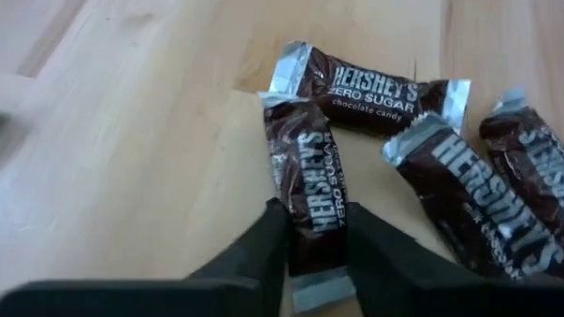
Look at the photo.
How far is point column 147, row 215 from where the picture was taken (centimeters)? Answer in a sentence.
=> The range from the camera to point column 147, row 215 is 10.8 centimeters.
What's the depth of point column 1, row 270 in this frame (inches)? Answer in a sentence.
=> Looking through the camera, point column 1, row 270 is about 4.0 inches away.
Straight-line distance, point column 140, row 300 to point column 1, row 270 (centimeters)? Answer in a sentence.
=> The direct distance between point column 140, row 300 and point column 1, row 270 works out to 10.5 centimeters.
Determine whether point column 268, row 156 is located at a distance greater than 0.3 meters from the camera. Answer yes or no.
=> No.
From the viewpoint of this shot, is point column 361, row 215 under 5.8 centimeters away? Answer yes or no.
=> No.
